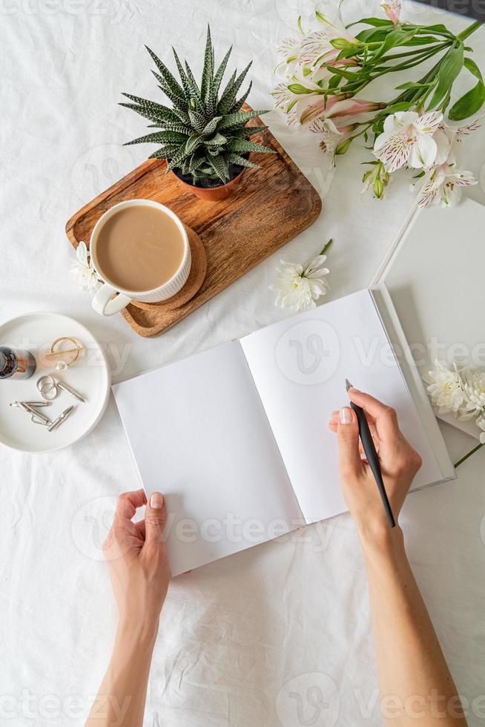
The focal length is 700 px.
Give me the width of the black pen at [371, 454], please. Around 10 mm across.
Give me the width of the wooden serving tray, please. Around 142 mm across.
Give me the width of the white ceramic mug, please. Around 97 mm across.
The wooden serving tray length? 256 mm end to end.
How long is the open notebook at its longest point? close to 300 mm
Depth of the open notebook from the viewer? Estimated at 723 mm.
